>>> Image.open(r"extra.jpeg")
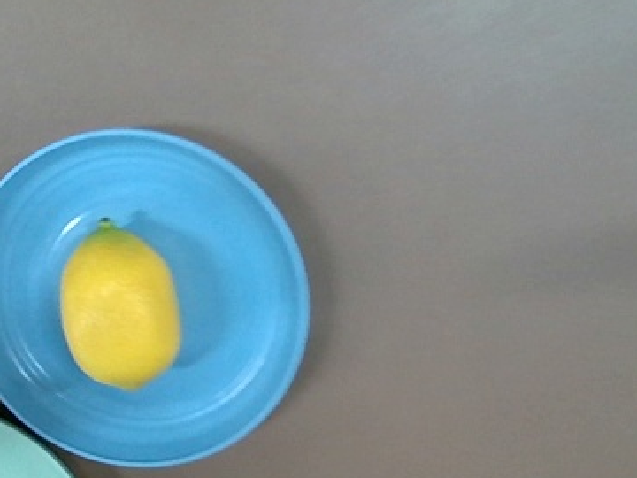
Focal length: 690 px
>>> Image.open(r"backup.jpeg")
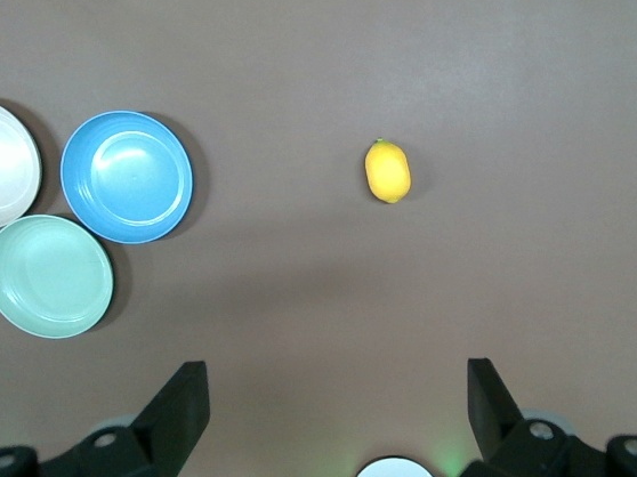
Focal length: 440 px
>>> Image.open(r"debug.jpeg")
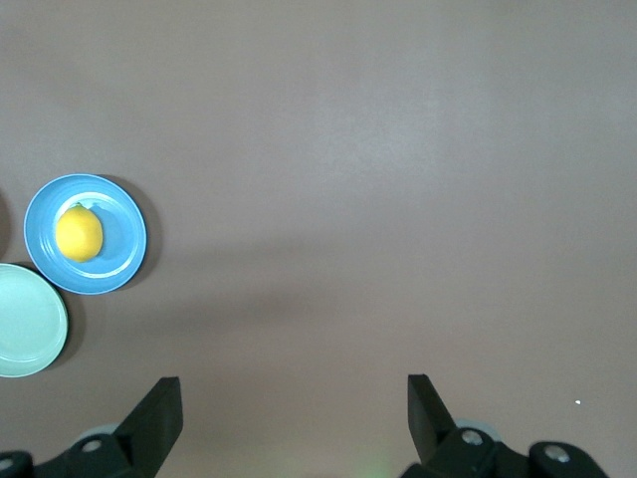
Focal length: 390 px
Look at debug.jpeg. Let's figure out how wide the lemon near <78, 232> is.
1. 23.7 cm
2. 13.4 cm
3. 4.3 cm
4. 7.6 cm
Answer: 4
